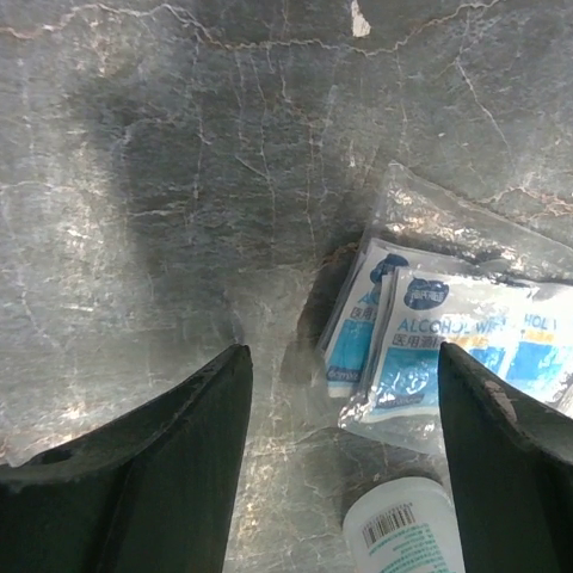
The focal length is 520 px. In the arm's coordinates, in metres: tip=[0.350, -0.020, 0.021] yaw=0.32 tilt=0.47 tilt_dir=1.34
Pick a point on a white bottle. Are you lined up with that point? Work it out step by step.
White bottle: at (399, 525)
Going straight down, the gripper lands at: (342, 352)
Error right in the picture ≈ 0.020 m
Error up in the picture ≈ -0.077 m
Picture right, in the arm's axes = (cos(yaw), sin(yaw)) = (cos(0.32), sin(0.32)) = (0.949, 0.315)
Picture up, in the arm's axes = (-sin(yaw), cos(yaw)) = (-0.315, 0.949)
Move = error right × picture right + error up × picture up = 0.020 × (0.949, 0.315) + (-0.077) × (-0.315, 0.949) = (0.043, -0.067) m
Target = tip + move = (0.350, -0.020) + (0.043, -0.067) = (0.393, -0.087) m
Length of the move = √(0.043² + (-0.067)²) = 0.080 m
Lined up (within 0.02 m)? 0.080 ≥ 0.02, so no
